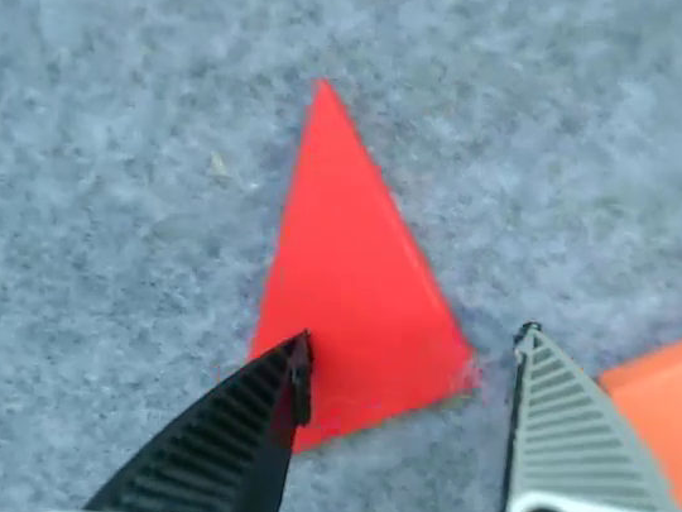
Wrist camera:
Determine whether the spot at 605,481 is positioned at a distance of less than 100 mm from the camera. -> Yes.
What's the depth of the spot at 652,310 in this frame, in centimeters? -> Around 12.1 cm.
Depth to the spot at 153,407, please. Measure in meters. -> I'd say 0.140 m.
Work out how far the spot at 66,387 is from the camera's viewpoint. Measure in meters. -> That's 0.140 m.
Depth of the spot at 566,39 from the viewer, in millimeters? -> Approximately 104 mm.
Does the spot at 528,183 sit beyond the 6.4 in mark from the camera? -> No.
